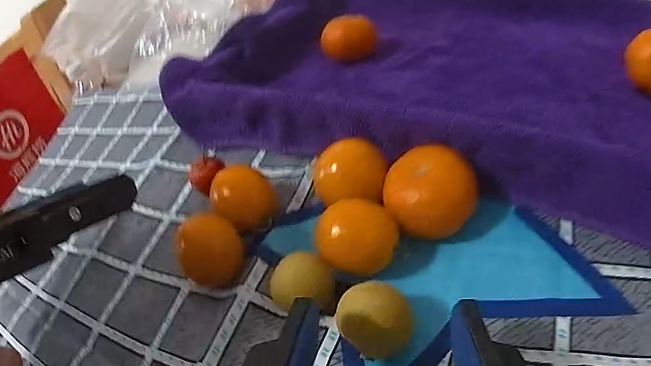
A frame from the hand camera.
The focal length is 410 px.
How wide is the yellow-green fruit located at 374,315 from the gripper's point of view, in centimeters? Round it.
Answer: 3 centimetres.
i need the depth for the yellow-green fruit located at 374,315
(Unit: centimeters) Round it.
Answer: 13 centimetres.
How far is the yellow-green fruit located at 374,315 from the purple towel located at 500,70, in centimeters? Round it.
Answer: 19 centimetres.
